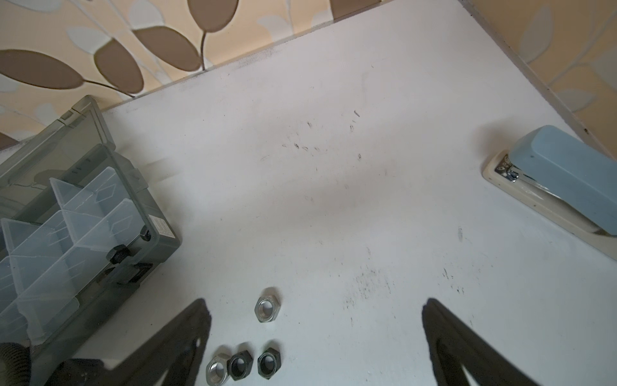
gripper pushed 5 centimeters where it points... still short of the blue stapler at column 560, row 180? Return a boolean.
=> true
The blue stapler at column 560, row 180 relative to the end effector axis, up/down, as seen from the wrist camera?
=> up 0.9 centimeters
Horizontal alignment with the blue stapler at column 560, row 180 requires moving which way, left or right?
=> right
